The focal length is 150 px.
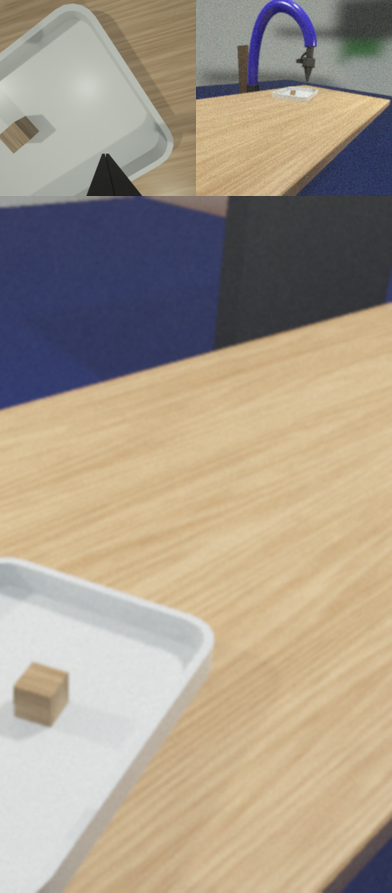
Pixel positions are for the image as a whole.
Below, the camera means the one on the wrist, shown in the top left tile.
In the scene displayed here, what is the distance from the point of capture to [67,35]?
167mm

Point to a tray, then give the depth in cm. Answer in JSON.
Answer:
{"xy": [64, 109], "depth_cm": 17.9}

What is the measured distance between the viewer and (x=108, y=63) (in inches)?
6.79

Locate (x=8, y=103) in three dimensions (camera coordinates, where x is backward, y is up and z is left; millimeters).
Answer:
(-178, -6, 111)

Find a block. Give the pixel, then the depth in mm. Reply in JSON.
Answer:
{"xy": [18, 134], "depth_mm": 156}

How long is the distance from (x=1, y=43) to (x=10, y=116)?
0.290ft

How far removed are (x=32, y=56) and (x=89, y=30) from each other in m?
0.073

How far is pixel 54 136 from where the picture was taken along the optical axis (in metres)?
0.184

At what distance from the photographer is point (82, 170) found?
0.191m

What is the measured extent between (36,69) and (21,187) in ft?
0.518

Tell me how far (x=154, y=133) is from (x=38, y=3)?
0.674 ft

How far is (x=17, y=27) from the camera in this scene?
0.168 m

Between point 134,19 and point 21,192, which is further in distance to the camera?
point 21,192

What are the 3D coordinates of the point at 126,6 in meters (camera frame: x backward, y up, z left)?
(-0.167, 0.103, -0.032)

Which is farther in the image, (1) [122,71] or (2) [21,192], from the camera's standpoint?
(2) [21,192]

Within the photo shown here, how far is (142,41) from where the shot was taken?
172mm

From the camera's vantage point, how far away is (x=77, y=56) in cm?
17.1

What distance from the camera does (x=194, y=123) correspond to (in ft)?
0.612
